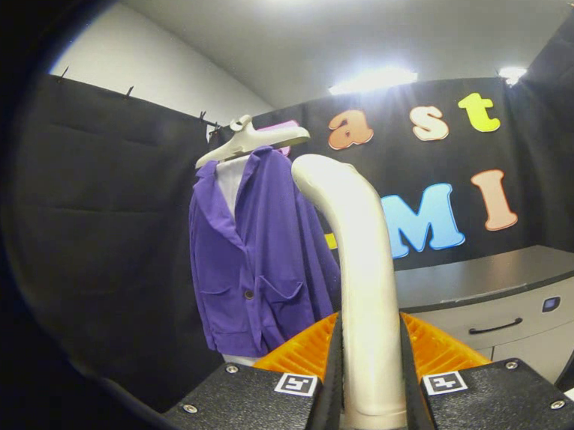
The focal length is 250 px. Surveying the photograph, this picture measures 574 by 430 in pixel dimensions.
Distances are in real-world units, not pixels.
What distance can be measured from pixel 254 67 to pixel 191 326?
2.990m

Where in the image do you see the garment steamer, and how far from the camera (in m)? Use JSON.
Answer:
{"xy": [362, 267], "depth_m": 0.118}

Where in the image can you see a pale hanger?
(249, 139)

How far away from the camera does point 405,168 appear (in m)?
0.953

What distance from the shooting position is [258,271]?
0.525m

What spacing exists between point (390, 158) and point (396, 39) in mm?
2131

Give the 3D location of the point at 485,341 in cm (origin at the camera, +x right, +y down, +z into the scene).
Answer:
(34.3, 29.2, 29.0)

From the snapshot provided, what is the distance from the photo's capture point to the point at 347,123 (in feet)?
3.762

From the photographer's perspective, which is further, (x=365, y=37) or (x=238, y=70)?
(x=238, y=70)

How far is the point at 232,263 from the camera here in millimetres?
576

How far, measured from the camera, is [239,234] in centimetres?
58.2

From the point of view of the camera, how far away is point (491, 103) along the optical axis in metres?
0.763

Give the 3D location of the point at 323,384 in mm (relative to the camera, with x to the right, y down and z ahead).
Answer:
(6, 68, 67)

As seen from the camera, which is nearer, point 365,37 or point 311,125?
point 311,125

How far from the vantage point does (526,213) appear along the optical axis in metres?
0.644

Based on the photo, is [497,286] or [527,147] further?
[527,147]

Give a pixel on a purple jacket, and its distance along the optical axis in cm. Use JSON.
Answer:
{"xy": [256, 258], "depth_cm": 53.4}

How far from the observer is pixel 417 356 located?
7.5 centimetres

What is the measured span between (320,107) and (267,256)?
3.511 ft

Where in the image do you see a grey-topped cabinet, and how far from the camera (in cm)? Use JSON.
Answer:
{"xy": [512, 296], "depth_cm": 28.0}

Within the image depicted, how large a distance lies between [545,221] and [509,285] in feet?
2.066
